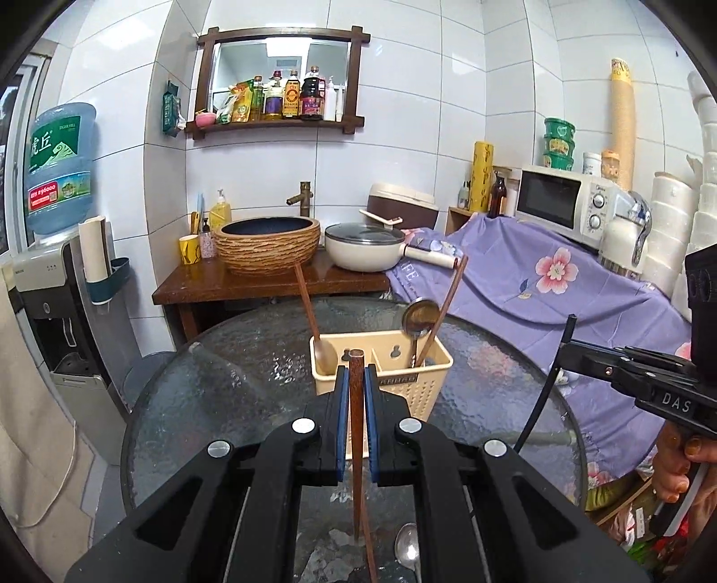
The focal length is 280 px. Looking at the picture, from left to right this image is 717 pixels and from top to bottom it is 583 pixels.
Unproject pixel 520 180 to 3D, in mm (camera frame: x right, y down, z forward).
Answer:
(698, -522, 950)

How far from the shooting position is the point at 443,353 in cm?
28.6

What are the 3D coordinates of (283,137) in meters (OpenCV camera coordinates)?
(-0.317, -0.704, 1.001)

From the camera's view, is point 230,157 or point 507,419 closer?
point 507,419

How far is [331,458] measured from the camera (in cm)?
7.1

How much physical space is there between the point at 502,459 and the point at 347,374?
7.5 centimetres

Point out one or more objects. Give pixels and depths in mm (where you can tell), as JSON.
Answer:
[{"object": "wooden counter", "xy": [269, 283], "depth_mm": 813}, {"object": "wooden spoon", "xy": [307, 301], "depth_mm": 285}, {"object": "round glass table", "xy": [202, 381]}, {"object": "purple flowered cloth", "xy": [560, 292], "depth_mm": 685}, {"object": "metal spoon", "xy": [420, 316], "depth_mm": 301}, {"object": "cream utensil holder", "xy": [417, 390], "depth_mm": 273}]

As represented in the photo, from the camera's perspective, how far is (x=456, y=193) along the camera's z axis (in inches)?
51.63

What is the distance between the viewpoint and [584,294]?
0.612 m

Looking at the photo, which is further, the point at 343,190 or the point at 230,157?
the point at 343,190

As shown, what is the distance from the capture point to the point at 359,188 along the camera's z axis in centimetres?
118.7

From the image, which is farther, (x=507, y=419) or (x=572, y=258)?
(x=572, y=258)

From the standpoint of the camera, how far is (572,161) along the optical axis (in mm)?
756

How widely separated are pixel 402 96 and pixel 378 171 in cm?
40.8

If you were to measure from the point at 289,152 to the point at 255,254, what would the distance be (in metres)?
0.562

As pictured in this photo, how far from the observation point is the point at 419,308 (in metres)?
0.299

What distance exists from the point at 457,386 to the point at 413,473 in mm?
432

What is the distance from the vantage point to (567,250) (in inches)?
27.25
